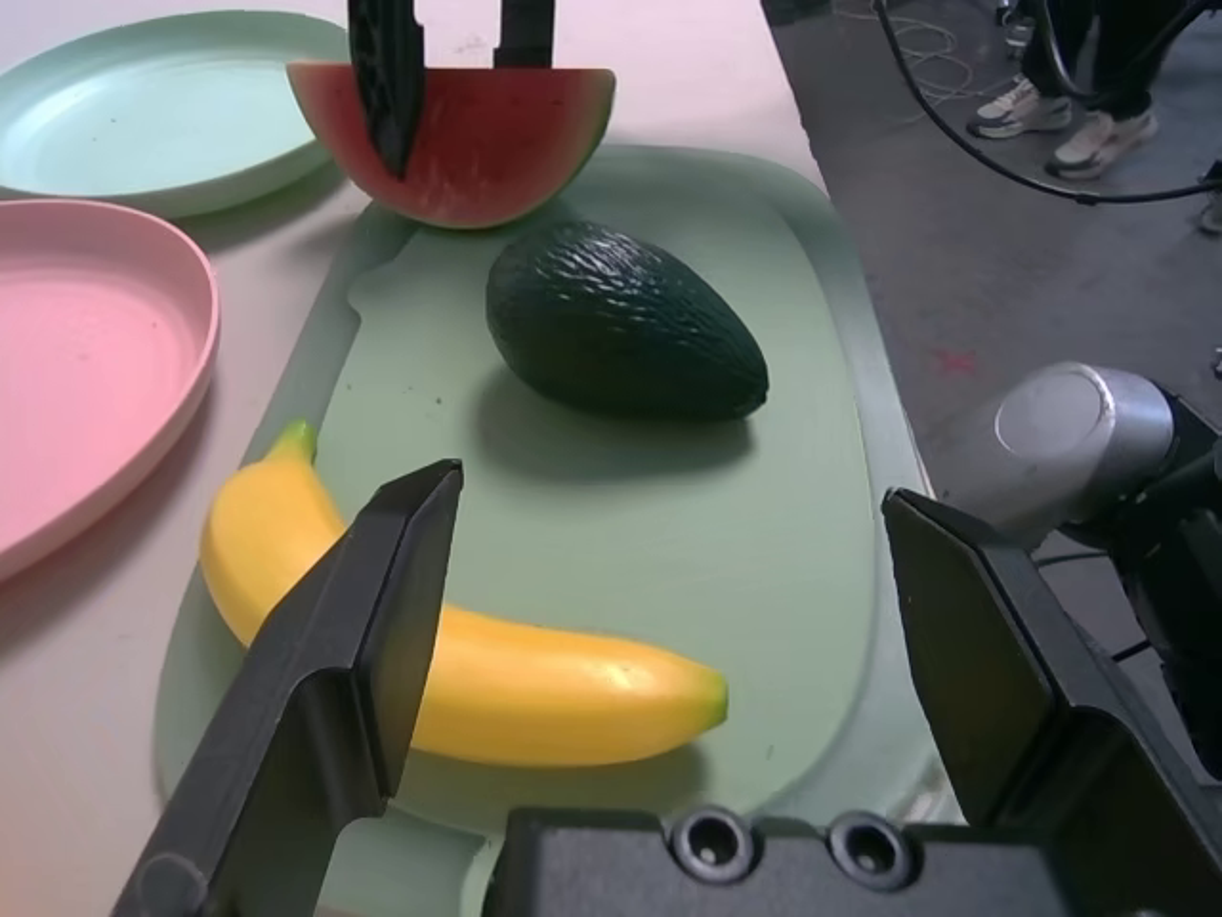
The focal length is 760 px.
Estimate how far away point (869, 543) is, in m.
0.23
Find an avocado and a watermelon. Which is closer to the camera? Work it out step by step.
Avocado: pixel (604, 323), depth ≈ 22.4 cm
Watermelon: pixel (506, 134), depth ≈ 30.2 cm
Compare the depths: 22.4 < 30.2
Closer to the camera: avocado
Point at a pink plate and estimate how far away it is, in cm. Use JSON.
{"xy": [107, 295], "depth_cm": 30.8}
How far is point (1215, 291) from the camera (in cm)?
129.0
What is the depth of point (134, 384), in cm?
27.8
